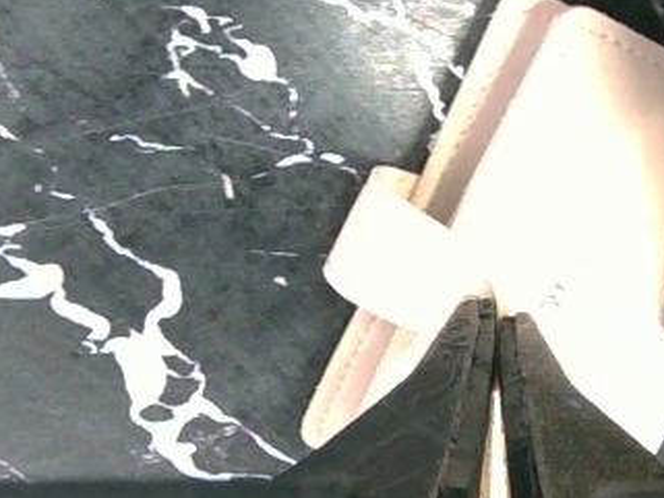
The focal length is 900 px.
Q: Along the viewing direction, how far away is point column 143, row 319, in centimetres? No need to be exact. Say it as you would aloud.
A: Eighteen centimetres
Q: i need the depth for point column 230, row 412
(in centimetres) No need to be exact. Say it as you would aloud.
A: Nineteen centimetres
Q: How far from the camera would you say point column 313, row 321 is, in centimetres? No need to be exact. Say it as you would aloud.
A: Eighteen centimetres
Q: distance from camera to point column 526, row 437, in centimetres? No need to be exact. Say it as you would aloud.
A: Nine centimetres
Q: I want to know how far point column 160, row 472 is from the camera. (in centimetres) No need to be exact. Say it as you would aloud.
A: Twenty centimetres
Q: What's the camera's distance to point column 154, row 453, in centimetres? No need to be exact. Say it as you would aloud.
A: Nineteen centimetres
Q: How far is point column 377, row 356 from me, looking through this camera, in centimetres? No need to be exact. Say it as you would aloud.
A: Eighteen centimetres
